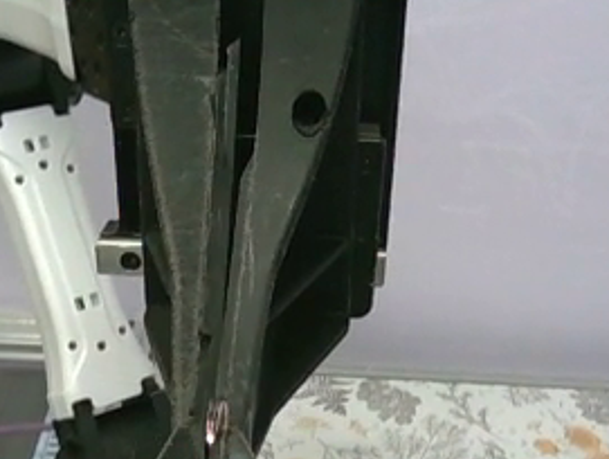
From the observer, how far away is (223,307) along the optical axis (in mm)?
178

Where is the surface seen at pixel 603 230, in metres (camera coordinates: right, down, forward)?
(0.278, 0.003, 0.861)

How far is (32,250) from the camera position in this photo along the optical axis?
0.54 metres

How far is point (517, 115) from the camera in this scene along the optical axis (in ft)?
2.64

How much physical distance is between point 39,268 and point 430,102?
0.40 m

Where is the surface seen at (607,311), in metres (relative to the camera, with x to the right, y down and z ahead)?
(0.300, 0.084, 0.904)

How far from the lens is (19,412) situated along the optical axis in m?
0.77

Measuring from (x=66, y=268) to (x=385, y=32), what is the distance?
36.2cm

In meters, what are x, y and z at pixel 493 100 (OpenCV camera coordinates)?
(0.161, -0.109, 0.797)

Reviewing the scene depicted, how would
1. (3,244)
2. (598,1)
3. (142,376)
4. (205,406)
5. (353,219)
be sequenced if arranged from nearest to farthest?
1. (205,406)
2. (353,219)
3. (142,376)
4. (598,1)
5. (3,244)

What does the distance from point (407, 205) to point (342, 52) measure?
2.146 ft

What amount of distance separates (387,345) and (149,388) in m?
0.41

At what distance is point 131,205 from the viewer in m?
0.24

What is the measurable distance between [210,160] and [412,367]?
765 millimetres

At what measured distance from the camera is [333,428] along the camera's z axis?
30.47 inches

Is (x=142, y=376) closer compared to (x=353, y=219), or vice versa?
(x=353, y=219)

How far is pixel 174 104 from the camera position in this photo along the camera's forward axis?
0.19 m

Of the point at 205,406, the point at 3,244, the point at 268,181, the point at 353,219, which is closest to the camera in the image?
the point at 205,406

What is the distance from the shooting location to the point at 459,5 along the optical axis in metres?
0.76

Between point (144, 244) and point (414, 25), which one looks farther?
point (414, 25)

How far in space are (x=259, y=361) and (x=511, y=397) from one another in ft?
2.31

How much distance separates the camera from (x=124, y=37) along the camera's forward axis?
0.21 metres

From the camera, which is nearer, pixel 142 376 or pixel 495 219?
pixel 142 376
